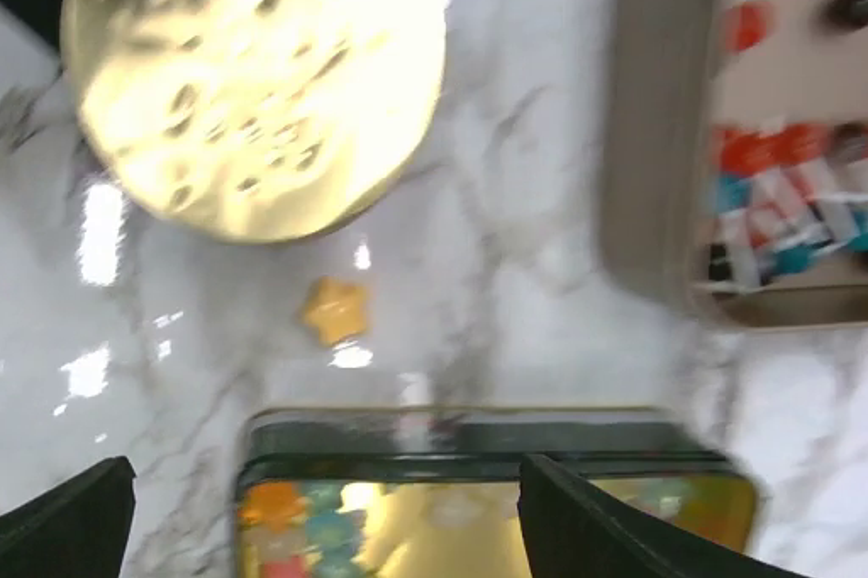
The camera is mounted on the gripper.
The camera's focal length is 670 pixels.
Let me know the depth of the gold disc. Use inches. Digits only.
5.9

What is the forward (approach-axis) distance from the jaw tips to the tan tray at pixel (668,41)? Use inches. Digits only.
4.1

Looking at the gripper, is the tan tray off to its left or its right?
right

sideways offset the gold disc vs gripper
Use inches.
left by 0.6

